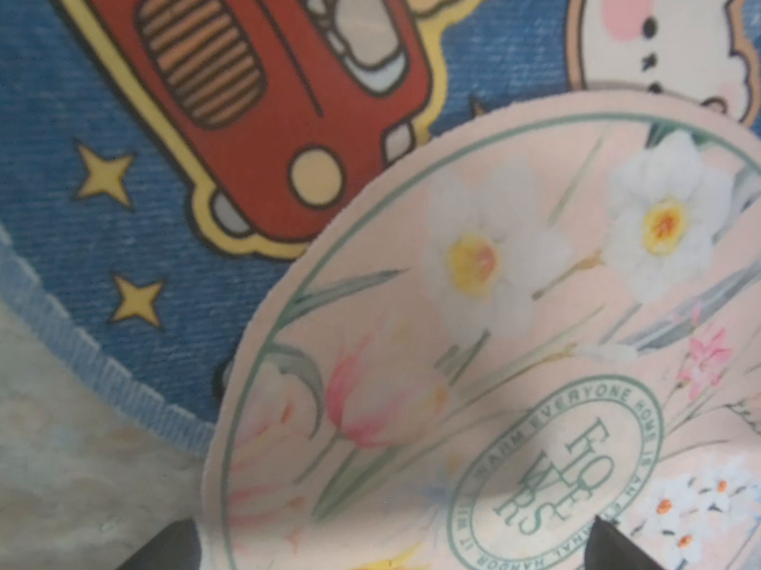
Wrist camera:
Identify which of the blue cartoon coaster at (151, 86) and the oval emblem at (564, 470) is closer to the gripper's fingertips.
=> oval emblem
Which sideways direction, as seen in the image, moves the gripper away from the floral coaster at (530, 351)?
=> left
Judging by the image, which way, down or up, should the oval emblem at (564, 470) go to reach the floral coaster at (530, 351)?
=> up
To reach where the blue cartoon coaster at (151, 86) sits, must the floral coaster at (530, 351) move closer to the camera or farther from the camera?
=> closer
